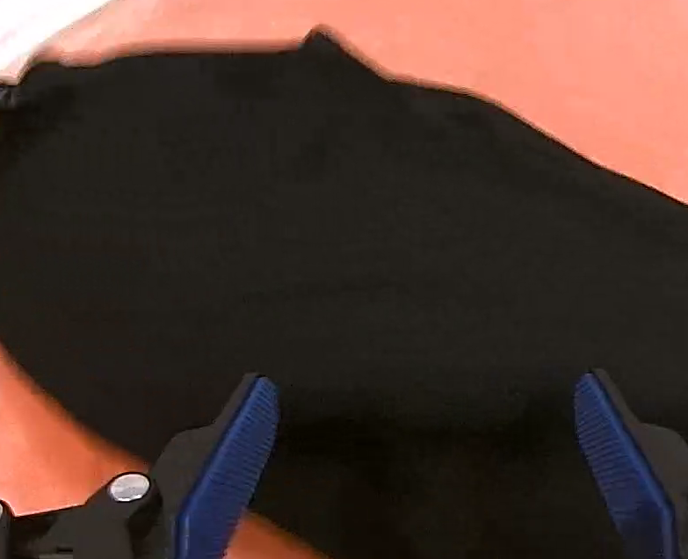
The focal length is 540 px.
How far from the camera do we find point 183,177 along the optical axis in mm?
254

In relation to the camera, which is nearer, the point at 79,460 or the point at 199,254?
the point at 79,460

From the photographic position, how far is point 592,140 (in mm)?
230

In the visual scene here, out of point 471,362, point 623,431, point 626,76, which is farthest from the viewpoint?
point 626,76

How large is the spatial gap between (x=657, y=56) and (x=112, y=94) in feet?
1.168

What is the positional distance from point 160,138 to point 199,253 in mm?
100

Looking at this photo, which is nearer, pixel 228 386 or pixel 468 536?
pixel 468 536

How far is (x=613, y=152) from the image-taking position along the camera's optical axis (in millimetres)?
222

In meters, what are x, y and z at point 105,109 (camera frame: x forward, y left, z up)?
(0.319, 0.160, 0.107)

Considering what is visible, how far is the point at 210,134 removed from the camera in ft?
0.886

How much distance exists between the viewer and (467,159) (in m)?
0.218

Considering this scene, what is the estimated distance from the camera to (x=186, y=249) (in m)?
0.223

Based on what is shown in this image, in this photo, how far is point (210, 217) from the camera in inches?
9.12

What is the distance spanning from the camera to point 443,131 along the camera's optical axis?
231 mm

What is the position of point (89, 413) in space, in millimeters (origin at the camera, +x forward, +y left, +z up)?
(187, 99, -52)

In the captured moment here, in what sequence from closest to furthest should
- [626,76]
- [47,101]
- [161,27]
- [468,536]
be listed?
[468,536] < [626,76] < [47,101] < [161,27]

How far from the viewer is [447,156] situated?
0.222m

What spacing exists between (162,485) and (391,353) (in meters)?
0.098

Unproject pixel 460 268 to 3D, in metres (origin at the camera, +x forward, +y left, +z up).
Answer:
(0.185, -0.041, 0.004)

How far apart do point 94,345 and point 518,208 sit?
0.177m

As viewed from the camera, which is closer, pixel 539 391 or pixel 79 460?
pixel 539 391

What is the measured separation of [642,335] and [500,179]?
87 millimetres

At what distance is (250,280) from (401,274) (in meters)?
0.057
